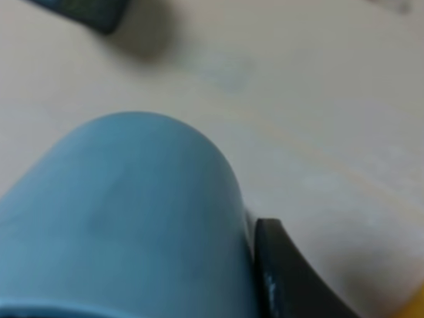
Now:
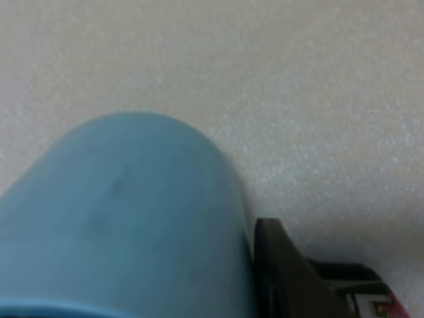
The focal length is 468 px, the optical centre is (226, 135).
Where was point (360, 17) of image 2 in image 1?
[172, 102]
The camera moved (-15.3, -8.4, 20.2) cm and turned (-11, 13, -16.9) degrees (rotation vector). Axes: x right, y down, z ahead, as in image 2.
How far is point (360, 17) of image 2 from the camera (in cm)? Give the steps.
Match in image 1: (172, 102)
Lens distortion: small
With the camera's turn undone = (172, 102) rotated by (11, -13, 16.9) degrees = (84, -26)
Shift in x = 84 - 360 = -276 px
Pixels from centre = 84 - 226 = -142 px
Depth = (focal length × move right - pixels from centre × move ahead) / shift = (468 × (-15.3) - (-142) × 20.2) / (-276) = (-7160.4 - (-2868.4)) / (-276) = -4292 / (-276) = 15.6 cm
